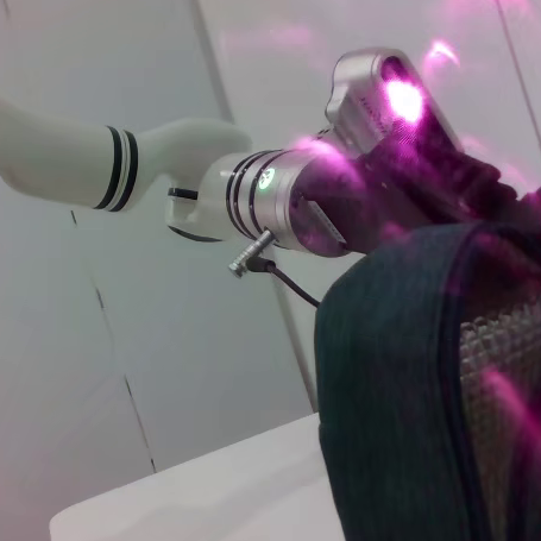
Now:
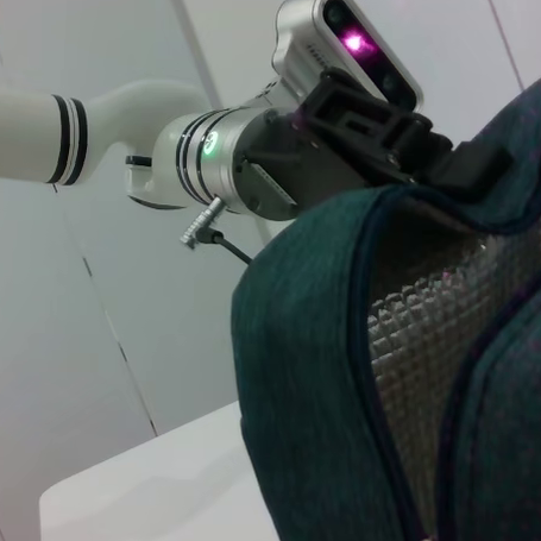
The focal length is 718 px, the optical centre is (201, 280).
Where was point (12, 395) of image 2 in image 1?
[14, 417]
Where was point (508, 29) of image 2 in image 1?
[535, 93]
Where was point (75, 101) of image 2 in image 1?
[128, 133]
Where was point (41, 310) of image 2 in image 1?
[49, 334]
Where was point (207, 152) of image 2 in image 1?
[262, 188]
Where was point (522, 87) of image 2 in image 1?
out of view
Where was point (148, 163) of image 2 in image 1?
[192, 196]
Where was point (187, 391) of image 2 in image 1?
[188, 425]
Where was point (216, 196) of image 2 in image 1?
[267, 230]
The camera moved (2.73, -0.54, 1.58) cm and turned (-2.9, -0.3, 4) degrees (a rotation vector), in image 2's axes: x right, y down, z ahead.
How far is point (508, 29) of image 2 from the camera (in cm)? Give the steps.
Same point in image 1: (535, 93)
Lens distortion: small
With the camera's turn undone = (535, 93) rotated by (2.9, 0.3, -4) degrees = (529, 30)
Parallax in x = 529 - 508 = 21 px
Pixels from centre = 529 - 201 = 328 px
Depth = (focal length × move right - pixels from centre × move ahead) / parallax = (718 × 2.73 - 328 × 1.58) / 21 = (1960.14 - 518.24) / 21 = 1441.9 / 21 = 68.7 cm
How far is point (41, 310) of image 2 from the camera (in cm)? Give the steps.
Same point in image 1: (49, 334)
Lens distortion: small
With the camera's turn undone = (49, 334) rotated by (2.9, 0.3, -4) degrees = (56, 308)
Parallax in x = 56 - 41 = 15 px
Pixels from centre = 56 - 201 = -145 px
Depth = (focal length × move right - pixels from centre × move ahead) / parallax = (718 × 2.73 - (-145) × 1.58) / 15 = (1960.14 - (-229.1)) / 15 = 2189.24 / 15 = 145.9 cm
